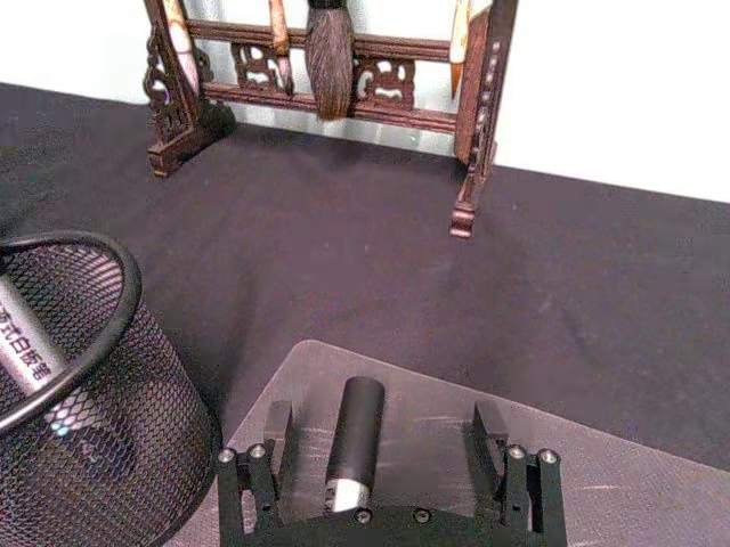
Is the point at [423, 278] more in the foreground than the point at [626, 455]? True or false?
false
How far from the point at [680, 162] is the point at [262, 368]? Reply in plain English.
Straight-line distance, the point at [262, 368] to the point at [680, 162]: 30.9 cm.
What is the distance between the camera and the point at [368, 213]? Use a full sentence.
The distance from the camera to the point at [368, 213] is 32.3 cm.
